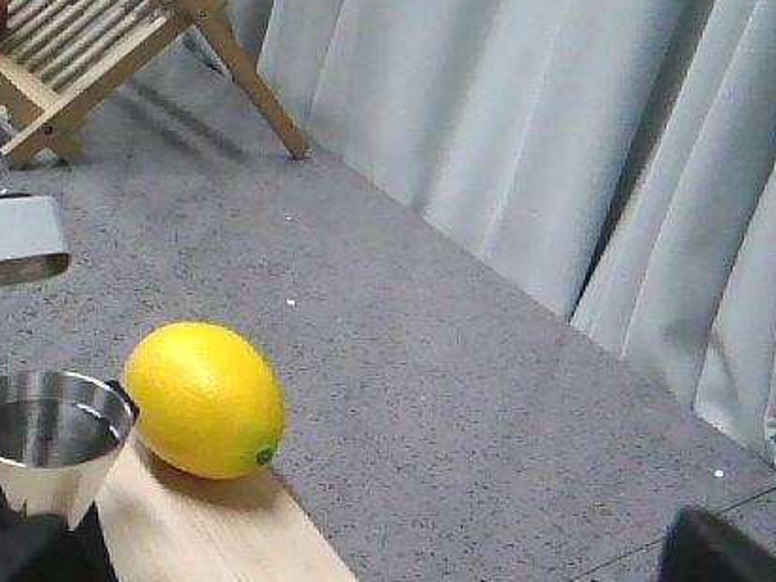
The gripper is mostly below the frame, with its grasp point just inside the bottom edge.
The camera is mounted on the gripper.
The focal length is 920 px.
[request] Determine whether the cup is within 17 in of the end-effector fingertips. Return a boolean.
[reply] true
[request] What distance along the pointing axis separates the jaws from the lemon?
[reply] around 10.6 in
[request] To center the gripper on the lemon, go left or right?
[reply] left
